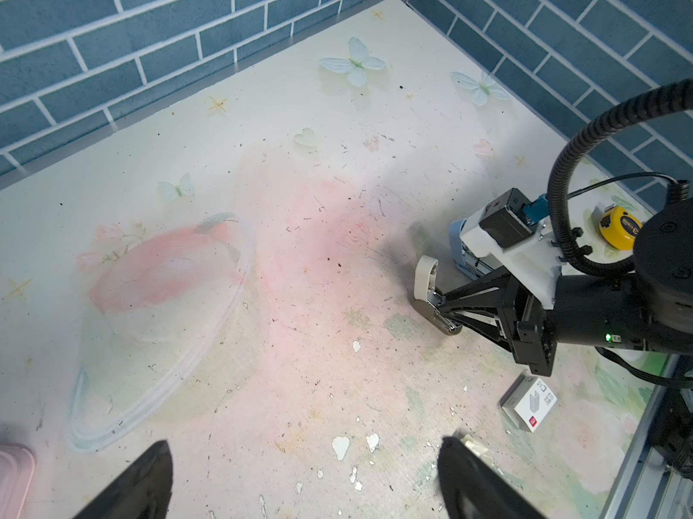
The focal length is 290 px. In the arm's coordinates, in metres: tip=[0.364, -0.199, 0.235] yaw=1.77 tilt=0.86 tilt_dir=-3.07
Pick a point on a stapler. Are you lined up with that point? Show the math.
Stapler: pixel (424, 277)
Spot straight below the gripper: (268, 423)
Offset right in the image ≈ 0.176 m
Offset up in the image ≈ 0.146 m
Image right, in the arm's axes = (cos(yaw), sin(yaw)) = (cos(1.77), sin(1.77)) = (-0.198, 0.980)
Image up, in the arm's axes = (-sin(yaw), cos(yaw)) = (-0.980, -0.198)
Move = offset right * image right + offset up * image up = 0.176 * (-0.198, 0.980) + 0.146 * (-0.980, -0.198) = (-0.178, 0.144) m
New position = tip + move = (0.364, -0.199) + (-0.178, 0.144) = (0.186, -0.055) m
Length of the move = sqrt((-0.178)^2 + 0.144^2) = 0.229 m
Lined up (within 0.02 m)? 0.229 >= 0.02, so no
